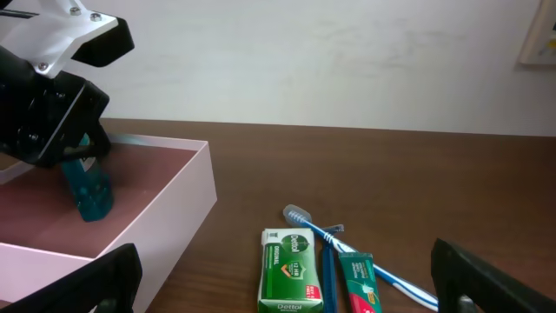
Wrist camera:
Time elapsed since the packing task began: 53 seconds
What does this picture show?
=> A robotic gripper holds a teal item over an open pink box, while a toothbrush and green packets lie on a brown wooden table.
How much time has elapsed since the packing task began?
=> 53 seconds
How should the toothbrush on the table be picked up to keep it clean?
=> By the handle, not the bristles.
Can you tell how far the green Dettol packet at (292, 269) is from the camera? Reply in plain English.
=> Around 0.256 m.
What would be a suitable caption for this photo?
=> Toiletries being sorted into a box by a gripper.
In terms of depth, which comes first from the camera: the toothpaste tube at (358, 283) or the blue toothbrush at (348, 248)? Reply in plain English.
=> It's the toothpaste tube.
